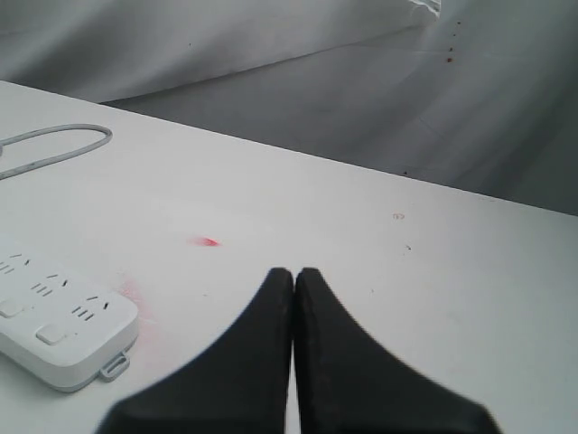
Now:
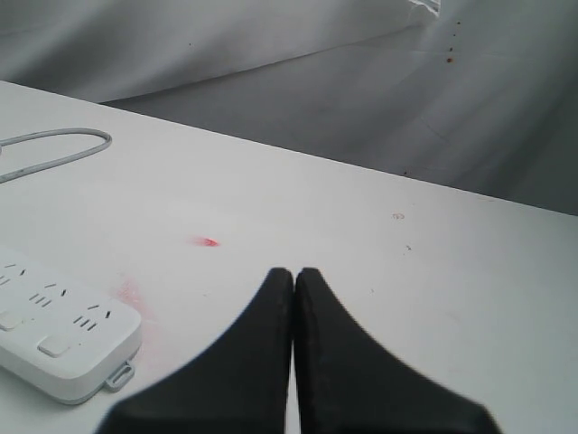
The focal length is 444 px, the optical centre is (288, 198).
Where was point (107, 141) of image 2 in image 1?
[108, 136]
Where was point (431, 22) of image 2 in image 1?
[431, 22]
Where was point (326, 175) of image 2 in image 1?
[325, 173]
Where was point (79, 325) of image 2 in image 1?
[77, 315]
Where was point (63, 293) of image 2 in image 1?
[64, 283]
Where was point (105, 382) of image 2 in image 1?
[99, 372]
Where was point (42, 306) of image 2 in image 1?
[43, 295]
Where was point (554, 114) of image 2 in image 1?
[554, 114]
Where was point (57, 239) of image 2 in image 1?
[55, 233]
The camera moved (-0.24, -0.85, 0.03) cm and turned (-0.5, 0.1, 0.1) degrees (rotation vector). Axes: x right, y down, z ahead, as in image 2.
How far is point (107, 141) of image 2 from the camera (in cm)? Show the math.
In image 1: (108, 136)
Lens distortion: small
Corrected for the turn = (108, 136) rotated by (0.5, -0.1, -0.1) degrees = (107, 132)
Parallax in y = 132 − 141 = -9 px, too small to triangulate
Depth by eye ≈ 61.9 cm
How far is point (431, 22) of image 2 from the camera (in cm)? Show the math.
In image 1: (431, 22)
Lens distortion: small
Corrected for the turn = (431, 22) rotated by (0.5, -0.1, -0.1) degrees = (430, 17)
Parallax in y = 17 − 22 = -5 px, too small to triangulate
Depth by eye ≈ 89.5 cm
